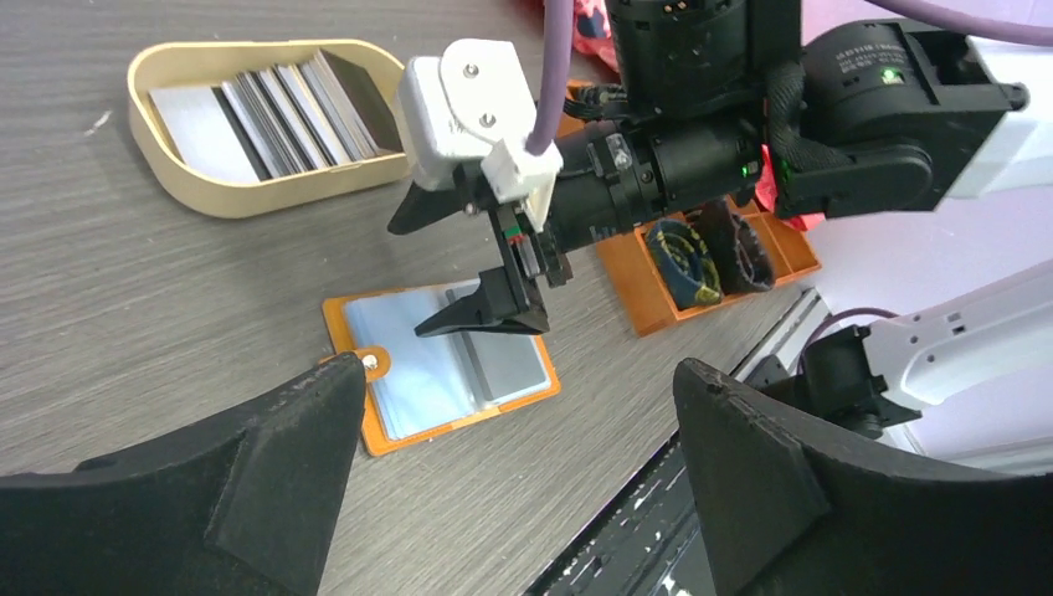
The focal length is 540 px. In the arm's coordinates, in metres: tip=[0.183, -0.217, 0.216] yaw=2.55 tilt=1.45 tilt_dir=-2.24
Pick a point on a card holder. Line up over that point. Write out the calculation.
Card holder: at (462, 378)
Where the gripper would land: (316, 496)
Gap right in the picture: about 0.077 m
Gap up in the picture: about 0.084 m
Picture right, in the arm's axes = (cos(yaw), sin(yaw)) = (cos(2.55), sin(2.55)) = (-0.830, 0.558)
Picture up, in the arm's axes = (-sin(yaw), cos(yaw)) = (-0.558, -0.830)
Move = gap right * picture right + gap up * picture up = 0.077 * (-0.830, 0.558) + 0.084 * (-0.558, -0.830) = (-0.111, -0.027) m
New position = tip + move = (0.183, -0.217) + (-0.111, -0.027) = (0.072, -0.244) m
Distance to move = sqrt((-0.111)^2 + (-0.027)^2) = 0.114 m
Already lined up (within 0.02 m)? 0.114 >= 0.02, so no
